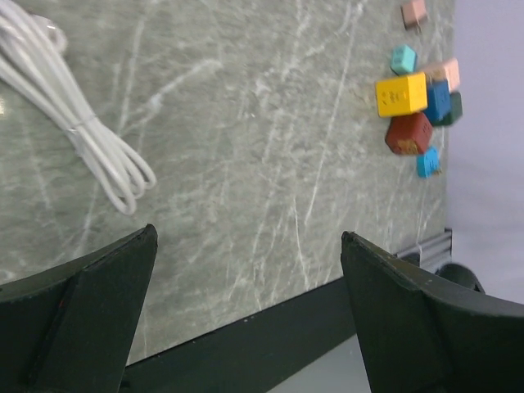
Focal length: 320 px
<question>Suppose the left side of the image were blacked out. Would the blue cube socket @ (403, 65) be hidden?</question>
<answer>no</answer>
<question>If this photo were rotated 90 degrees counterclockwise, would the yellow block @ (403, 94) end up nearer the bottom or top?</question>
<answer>top</answer>
